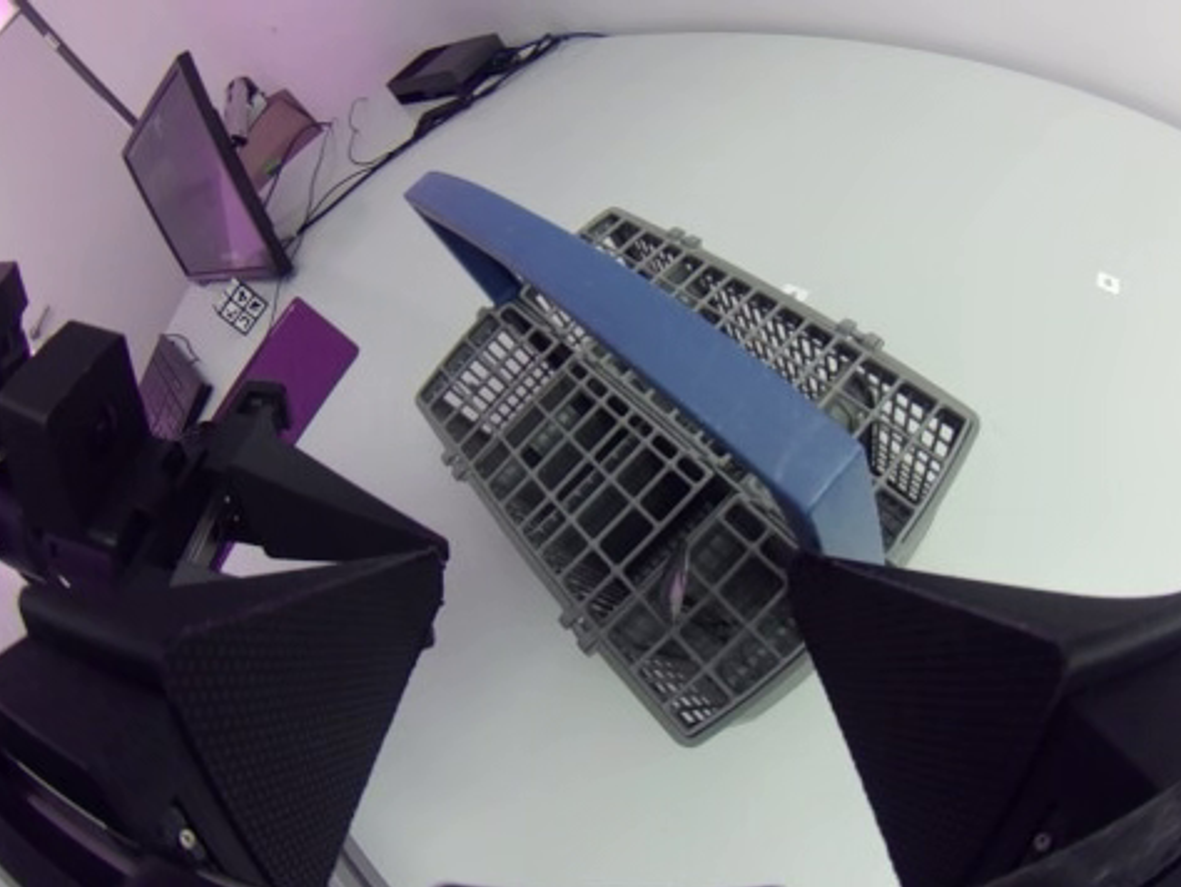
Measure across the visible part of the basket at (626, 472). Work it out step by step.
Actual span ≈ 14.5 cm
Edges: (512, 540), (746, 275)
Span in the image = √((746 - 512)² + (540 - 275)²) = 354 px
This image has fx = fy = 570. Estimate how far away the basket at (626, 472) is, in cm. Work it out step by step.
Distance = focal length × actual span / span in the image = 570 × 14.5 / 354 = 23.3 cm
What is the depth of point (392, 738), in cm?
32.4
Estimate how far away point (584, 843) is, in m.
0.250
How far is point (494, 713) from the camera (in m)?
0.308
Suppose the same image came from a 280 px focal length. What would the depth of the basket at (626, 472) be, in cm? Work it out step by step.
Distance = focal length × actual span / span in the image = 280 × 14.5 / 354 = 11.5 cm
